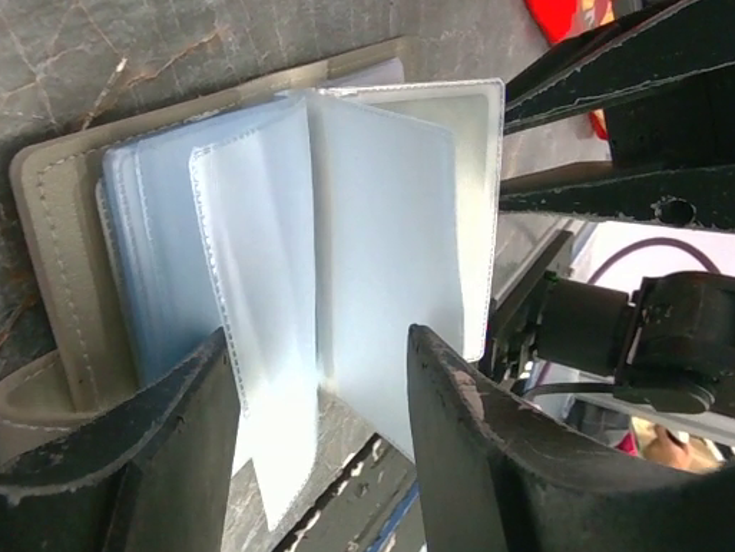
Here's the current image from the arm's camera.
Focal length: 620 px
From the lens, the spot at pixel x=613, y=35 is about 20 centimetres away.
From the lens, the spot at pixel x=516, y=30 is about 32 centimetres away.
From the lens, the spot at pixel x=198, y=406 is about 10 centimetres away.
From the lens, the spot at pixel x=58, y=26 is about 11 centimetres away.
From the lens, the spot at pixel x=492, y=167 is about 16 centimetres away.
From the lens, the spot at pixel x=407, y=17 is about 22 centimetres away.
